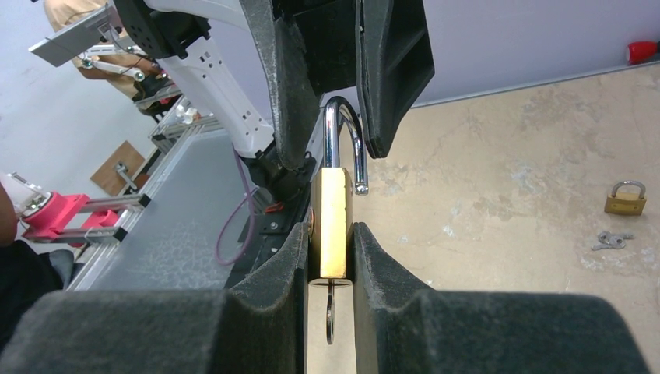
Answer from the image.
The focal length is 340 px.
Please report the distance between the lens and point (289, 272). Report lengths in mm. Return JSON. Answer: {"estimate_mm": 88}
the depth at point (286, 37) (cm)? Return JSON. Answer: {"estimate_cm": 16.8}
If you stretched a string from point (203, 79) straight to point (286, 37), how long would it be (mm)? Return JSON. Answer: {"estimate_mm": 367}
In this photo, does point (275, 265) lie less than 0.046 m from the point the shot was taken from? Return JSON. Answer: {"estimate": false}
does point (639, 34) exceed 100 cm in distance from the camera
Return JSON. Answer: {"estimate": false}
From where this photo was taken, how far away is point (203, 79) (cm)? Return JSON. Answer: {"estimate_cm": 48.4}
